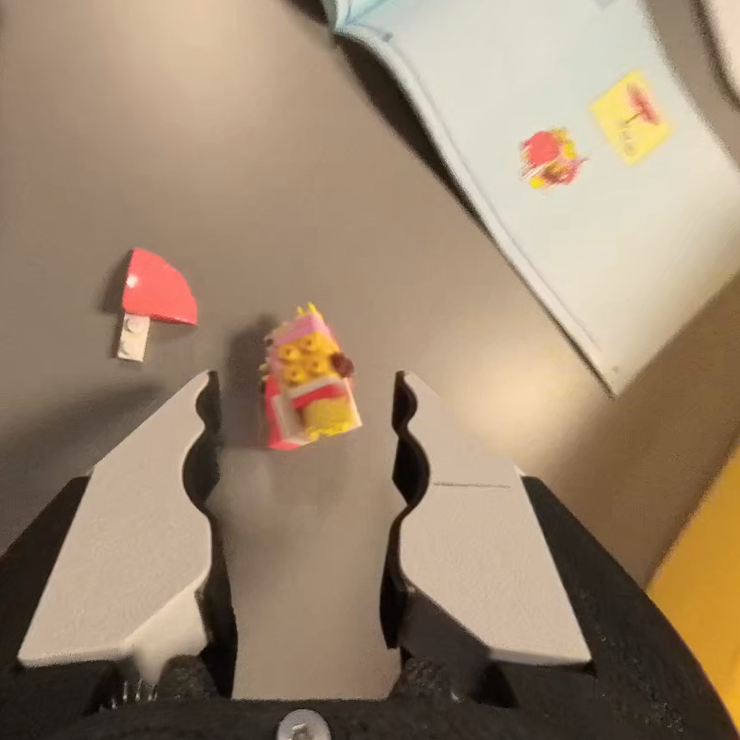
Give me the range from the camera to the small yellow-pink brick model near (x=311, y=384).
About 5.8 in.
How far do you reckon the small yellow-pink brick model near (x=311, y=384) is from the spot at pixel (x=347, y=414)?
About 0.6 in.
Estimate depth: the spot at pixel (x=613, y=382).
About 8.6 in.
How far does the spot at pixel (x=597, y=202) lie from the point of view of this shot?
About 9.1 in.
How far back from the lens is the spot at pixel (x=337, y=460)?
About 6.9 in.
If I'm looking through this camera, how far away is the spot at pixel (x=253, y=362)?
About 6.7 in.
